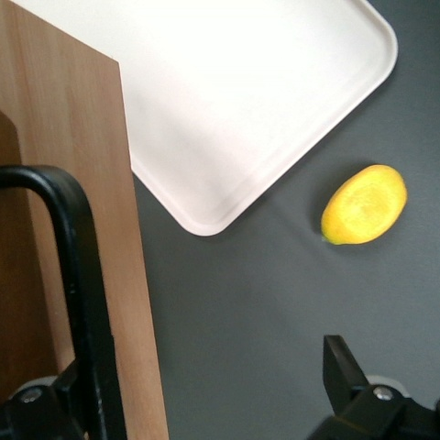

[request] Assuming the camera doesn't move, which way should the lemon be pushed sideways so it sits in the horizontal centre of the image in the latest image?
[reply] left
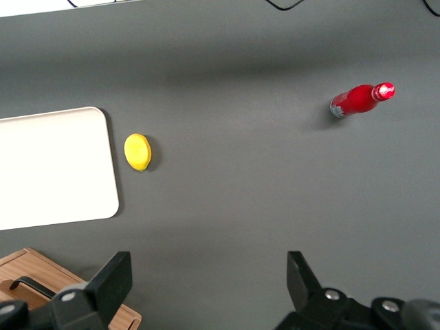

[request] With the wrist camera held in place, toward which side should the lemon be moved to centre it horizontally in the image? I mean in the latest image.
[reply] right
